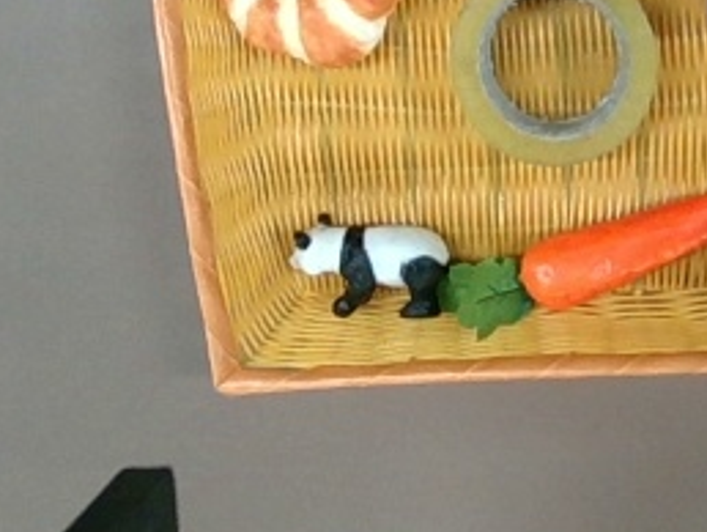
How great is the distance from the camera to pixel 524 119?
57.5 cm

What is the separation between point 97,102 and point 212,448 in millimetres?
223

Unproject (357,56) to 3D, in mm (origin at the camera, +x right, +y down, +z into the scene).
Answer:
(3, -115, 583)

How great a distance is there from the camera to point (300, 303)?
64.7cm

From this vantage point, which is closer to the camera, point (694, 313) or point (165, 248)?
point (694, 313)

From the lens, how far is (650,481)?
25.69 inches

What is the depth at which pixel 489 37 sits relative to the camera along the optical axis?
0.559 m

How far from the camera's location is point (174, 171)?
661mm

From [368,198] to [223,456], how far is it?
0.626 ft

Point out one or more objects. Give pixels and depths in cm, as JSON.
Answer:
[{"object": "tape", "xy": [472, 61], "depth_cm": 55.5}, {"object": "tray", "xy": [261, 187], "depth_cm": 63.5}]

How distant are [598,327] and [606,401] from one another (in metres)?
0.072

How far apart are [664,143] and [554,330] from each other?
0.407ft

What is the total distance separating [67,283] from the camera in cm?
69.3

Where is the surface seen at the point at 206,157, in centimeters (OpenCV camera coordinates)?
(-7.8, -6.0, 60.2)

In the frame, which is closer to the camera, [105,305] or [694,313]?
[694,313]

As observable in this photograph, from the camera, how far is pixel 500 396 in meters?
0.658

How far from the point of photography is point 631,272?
588 millimetres

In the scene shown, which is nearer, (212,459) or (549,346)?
(549,346)
